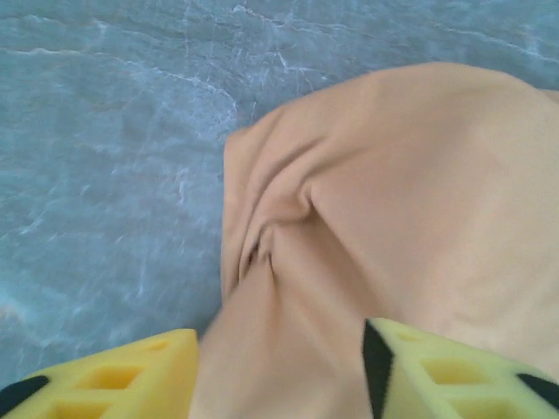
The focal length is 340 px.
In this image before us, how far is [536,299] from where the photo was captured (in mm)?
213

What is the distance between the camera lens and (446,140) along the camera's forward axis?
20.3 centimetres

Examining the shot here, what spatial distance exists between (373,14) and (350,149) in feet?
0.308

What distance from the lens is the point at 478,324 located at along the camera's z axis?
8.15 inches

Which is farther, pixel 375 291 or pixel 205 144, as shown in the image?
pixel 205 144

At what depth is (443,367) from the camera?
68 millimetres

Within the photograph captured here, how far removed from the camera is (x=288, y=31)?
22.3 centimetres

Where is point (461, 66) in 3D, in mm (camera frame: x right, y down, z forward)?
(116, -90, 212)

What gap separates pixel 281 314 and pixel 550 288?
6.67 inches

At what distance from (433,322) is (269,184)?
0.126 m

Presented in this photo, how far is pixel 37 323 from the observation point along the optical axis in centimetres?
22.2

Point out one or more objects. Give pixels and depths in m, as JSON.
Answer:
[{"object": "shirt", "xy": [410, 192], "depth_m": 0.205}]

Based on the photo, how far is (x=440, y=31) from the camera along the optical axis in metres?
0.222

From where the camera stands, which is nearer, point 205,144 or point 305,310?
point 305,310

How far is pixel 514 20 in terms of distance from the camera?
0.221 m

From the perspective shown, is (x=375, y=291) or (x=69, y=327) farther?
(x=69, y=327)

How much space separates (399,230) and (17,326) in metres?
0.251

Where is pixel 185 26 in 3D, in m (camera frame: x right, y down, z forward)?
(-0.059, -0.121, 0.224)
